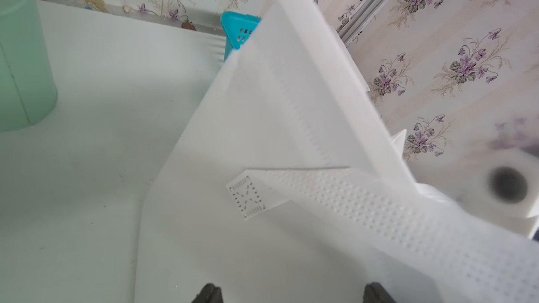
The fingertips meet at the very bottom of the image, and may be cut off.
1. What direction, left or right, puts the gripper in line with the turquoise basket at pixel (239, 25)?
left
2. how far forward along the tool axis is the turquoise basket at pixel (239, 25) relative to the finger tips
about 39.8cm
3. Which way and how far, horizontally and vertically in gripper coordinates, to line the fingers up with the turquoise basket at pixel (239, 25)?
left by 9.7cm, then up by 11.6cm
